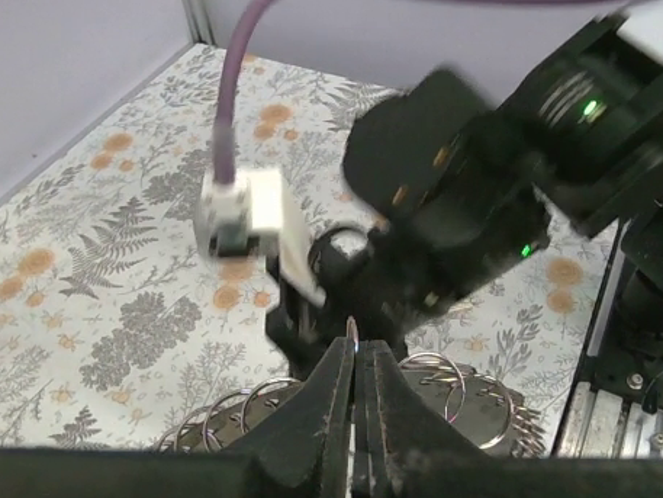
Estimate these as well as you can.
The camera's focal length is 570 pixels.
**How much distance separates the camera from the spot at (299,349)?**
about 29.6 cm

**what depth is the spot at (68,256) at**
about 66.9 cm

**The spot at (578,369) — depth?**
about 52.1 cm

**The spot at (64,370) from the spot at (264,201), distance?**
about 39.6 cm

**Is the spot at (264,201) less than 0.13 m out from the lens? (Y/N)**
N

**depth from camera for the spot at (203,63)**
about 92.3 cm

